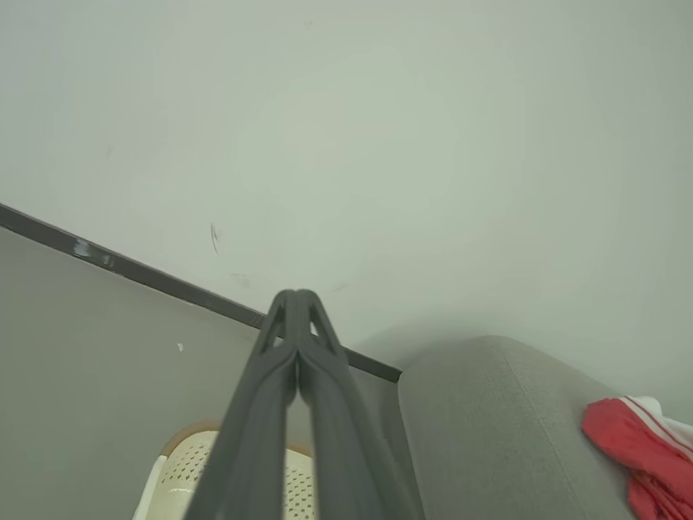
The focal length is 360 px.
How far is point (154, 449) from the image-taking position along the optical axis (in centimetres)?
47.0

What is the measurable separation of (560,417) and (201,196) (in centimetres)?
62.5

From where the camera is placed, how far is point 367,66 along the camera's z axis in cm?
44.8

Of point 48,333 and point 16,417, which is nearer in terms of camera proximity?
point 16,417

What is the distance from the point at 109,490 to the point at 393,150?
1.952 feet

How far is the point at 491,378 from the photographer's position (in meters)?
0.592

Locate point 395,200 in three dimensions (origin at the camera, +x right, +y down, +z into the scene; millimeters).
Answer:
(78, -96, 578)

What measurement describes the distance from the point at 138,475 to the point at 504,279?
2.244 ft

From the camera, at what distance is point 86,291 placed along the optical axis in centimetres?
55.7

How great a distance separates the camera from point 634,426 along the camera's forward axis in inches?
19.62

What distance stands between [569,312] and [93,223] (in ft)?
3.083

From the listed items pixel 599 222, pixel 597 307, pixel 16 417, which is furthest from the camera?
pixel 597 307

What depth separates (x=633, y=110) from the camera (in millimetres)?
513

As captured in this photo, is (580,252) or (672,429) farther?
(580,252)

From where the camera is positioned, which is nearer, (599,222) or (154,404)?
(154,404)

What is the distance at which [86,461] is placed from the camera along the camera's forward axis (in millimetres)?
409

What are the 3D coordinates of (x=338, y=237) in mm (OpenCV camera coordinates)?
(-15, -38, 616)

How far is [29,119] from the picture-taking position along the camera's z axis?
43.5 cm

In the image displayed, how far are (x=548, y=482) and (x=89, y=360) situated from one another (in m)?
0.654

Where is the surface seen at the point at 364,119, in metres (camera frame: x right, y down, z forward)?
(0.024, -0.196, 0.491)

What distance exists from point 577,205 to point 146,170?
691 mm

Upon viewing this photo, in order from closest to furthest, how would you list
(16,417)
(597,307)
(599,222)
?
(16,417)
(599,222)
(597,307)

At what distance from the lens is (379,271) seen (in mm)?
675
